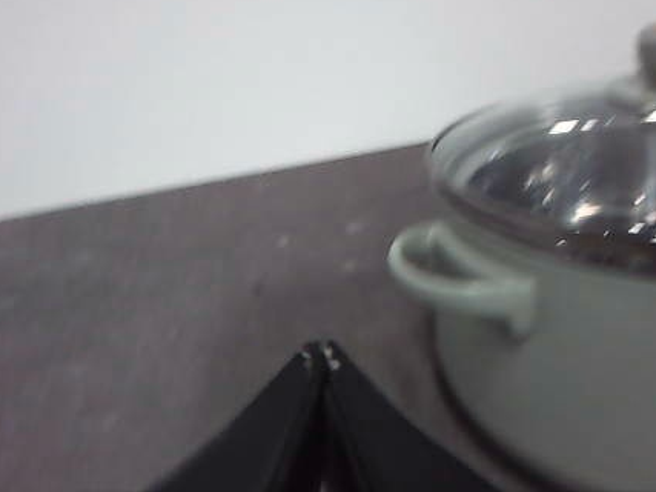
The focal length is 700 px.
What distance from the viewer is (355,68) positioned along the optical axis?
2.575 feet

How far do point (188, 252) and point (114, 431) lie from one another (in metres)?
0.23

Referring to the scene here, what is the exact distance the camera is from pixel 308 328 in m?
0.49

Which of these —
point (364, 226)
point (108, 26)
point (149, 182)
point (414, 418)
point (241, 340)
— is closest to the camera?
point (414, 418)

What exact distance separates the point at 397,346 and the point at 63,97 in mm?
493

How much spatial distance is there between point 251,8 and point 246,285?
1.108 feet

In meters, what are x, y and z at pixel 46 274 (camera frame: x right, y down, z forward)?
(-0.254, 0.026, 0.630)

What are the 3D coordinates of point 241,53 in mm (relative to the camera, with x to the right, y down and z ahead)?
(-94, -212, 758)

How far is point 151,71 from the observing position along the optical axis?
0.75 m

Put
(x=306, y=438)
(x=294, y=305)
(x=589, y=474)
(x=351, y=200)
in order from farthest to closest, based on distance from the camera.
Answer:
(x=351, y=200) → (x=294, y=305) → (x=589, y=474) → (x=306, y=438)

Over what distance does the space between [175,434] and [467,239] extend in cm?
21.5

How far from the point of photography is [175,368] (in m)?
0.47

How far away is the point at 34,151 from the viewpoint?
76.3 centimetres

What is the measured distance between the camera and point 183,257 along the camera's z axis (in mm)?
622

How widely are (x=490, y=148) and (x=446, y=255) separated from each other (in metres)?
0.10

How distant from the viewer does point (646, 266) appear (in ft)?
0.79

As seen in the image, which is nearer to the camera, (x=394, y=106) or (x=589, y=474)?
(x=589, y=474)

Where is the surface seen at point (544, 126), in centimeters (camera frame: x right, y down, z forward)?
(12.5, -6.9, 40.1)

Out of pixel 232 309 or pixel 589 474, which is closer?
pixel 589 474

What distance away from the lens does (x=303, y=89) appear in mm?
788

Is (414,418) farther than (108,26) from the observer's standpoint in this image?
No

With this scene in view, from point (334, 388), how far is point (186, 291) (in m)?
0.47

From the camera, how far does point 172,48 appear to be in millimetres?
743
